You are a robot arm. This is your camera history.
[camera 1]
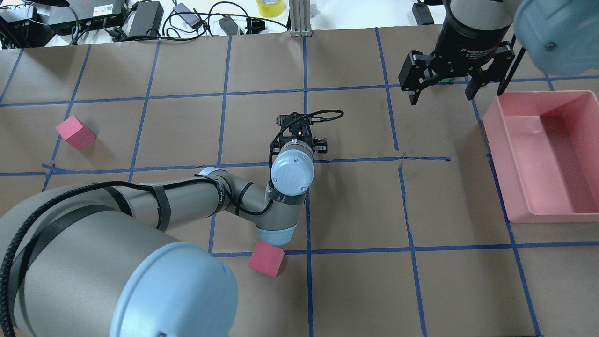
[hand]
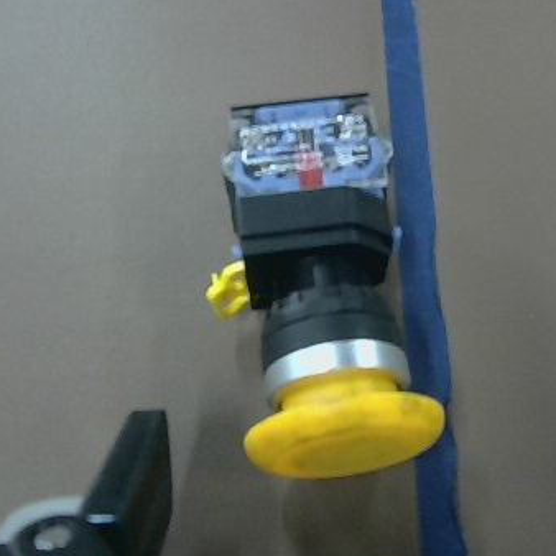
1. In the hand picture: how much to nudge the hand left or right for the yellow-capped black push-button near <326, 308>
0.9 centimeters left.
